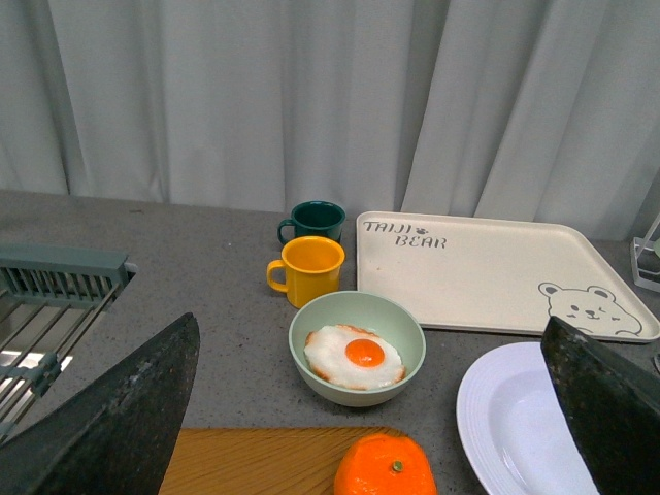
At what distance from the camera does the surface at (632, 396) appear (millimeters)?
73 mm
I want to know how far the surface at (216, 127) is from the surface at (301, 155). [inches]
5.7 in
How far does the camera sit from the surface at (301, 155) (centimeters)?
68.8 cm
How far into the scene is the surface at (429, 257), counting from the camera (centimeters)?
63.2 cm
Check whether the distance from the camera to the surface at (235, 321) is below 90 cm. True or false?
true
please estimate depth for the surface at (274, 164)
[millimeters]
688 mm
